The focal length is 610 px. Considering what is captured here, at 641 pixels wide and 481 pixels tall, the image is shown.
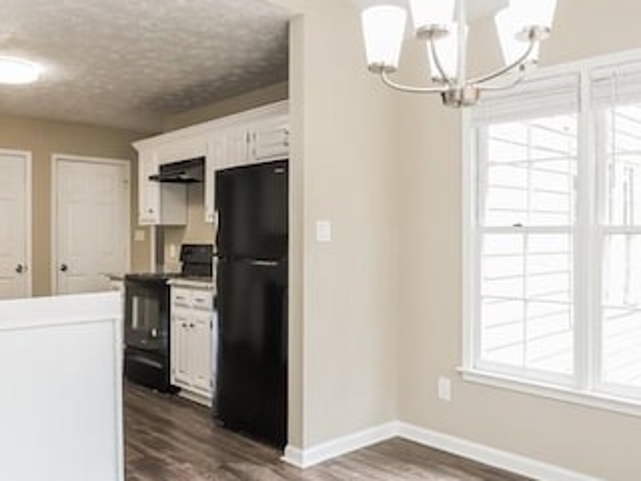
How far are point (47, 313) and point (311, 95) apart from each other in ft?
6.22

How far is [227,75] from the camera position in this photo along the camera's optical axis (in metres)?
4.75

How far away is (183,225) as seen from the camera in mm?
6103

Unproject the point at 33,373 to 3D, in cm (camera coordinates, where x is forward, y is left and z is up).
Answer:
(259, 125, -58)

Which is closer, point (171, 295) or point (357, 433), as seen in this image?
point (357, 433)

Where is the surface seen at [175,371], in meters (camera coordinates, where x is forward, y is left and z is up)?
(5.05, 1.22, -1.09)

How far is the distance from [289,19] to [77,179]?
3.68 meters

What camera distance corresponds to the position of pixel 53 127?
6.12 meters

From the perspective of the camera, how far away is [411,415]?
4.09 metres

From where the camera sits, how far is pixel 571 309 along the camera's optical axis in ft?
11.2

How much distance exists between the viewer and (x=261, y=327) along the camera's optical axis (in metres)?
3.88

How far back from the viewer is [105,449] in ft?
9.27

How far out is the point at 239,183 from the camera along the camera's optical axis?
4.07 metres

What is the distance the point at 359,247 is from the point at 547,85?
56.0 inches

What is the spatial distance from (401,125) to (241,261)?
55.0 inches

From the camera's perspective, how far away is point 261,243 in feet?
12.7

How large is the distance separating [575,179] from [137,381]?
159 inches

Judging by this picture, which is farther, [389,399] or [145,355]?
[145,355]

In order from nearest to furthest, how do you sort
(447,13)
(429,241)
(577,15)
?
(447,13)
(577,15)
(429,241)

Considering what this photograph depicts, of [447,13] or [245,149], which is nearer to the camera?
[447,13]

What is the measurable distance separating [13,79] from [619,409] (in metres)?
4.04

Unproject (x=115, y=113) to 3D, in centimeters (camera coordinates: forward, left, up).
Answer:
(596, 205, 126)

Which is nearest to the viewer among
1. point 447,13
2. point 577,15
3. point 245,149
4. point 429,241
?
point 447,13
